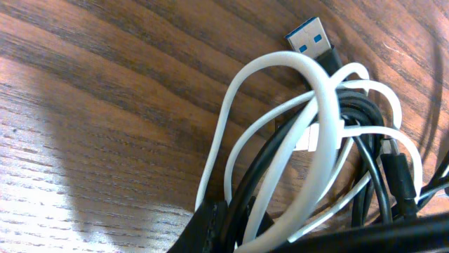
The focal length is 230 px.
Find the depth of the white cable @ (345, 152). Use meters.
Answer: 0.106m
